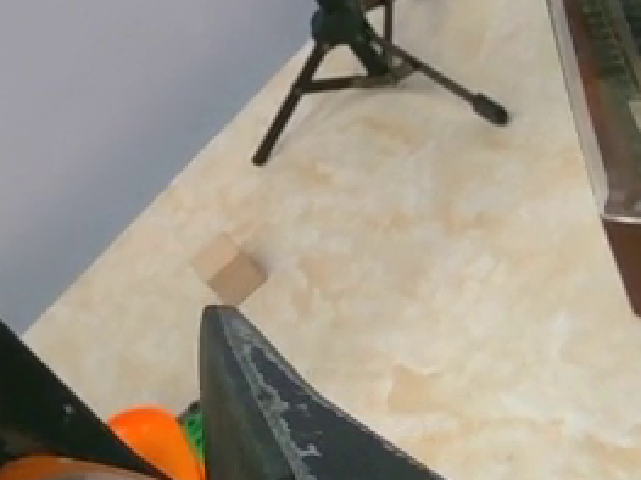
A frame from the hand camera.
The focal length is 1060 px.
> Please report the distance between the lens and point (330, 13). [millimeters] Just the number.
692
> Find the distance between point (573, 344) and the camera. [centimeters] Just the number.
52.6
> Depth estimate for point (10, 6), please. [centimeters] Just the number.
75.5
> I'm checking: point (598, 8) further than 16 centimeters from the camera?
Yes
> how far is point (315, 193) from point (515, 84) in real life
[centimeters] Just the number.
14.2
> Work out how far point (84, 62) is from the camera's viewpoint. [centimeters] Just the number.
80.1
